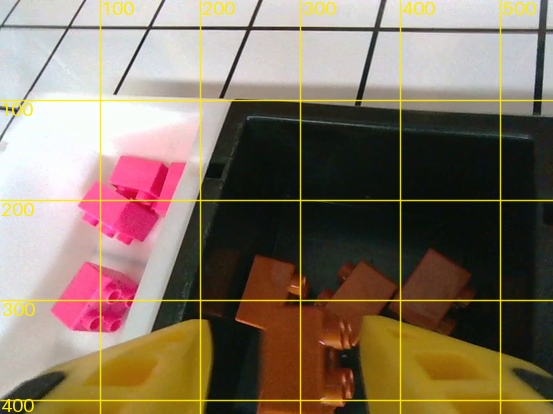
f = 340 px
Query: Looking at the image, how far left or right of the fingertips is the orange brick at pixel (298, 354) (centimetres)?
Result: 0.6 right
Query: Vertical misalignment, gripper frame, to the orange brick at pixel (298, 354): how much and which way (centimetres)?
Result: 3.5 down
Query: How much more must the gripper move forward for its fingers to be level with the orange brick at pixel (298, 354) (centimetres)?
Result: 2.4
